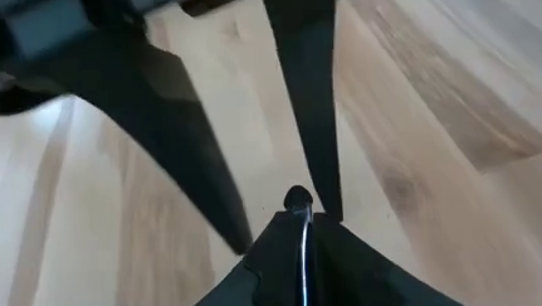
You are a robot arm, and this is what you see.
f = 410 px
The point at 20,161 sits 26.4 centimetres from the camera.
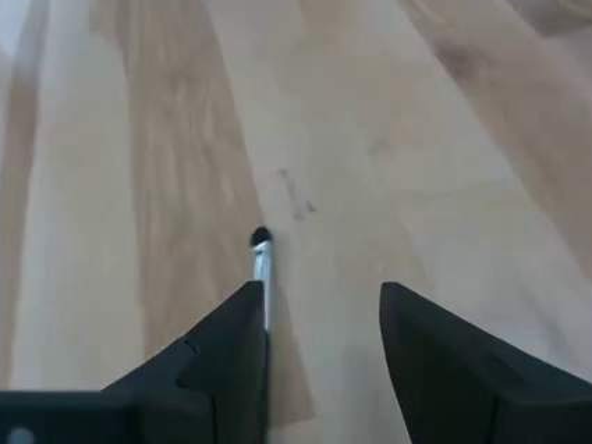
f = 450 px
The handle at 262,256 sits 14.7 centimetres from the camera.
